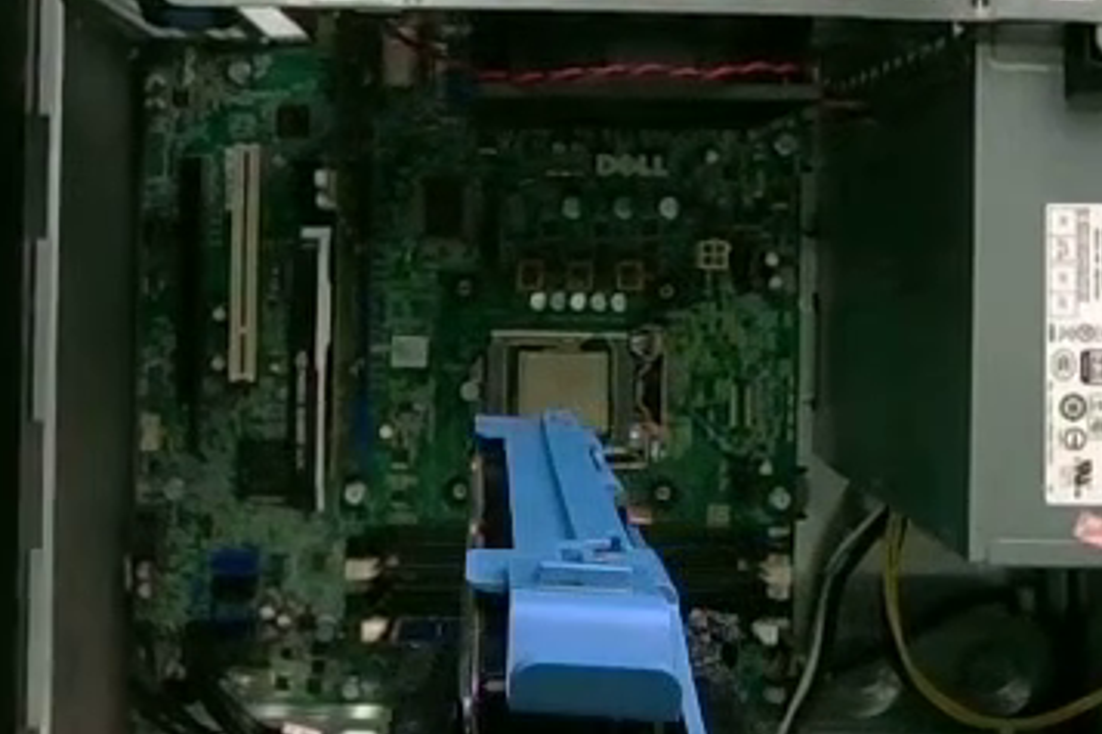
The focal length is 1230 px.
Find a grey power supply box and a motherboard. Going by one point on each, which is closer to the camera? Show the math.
Grey power supply box: pixel (1051, 297), depth: about 31.2 cm
Motherboard: pixel (399, 248), depth: about 45.2 cm
Comparison: 31.2 < 45.2
Closer: grey power supply box
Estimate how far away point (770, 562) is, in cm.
44.3
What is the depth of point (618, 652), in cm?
13.0
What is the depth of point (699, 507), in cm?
45.1
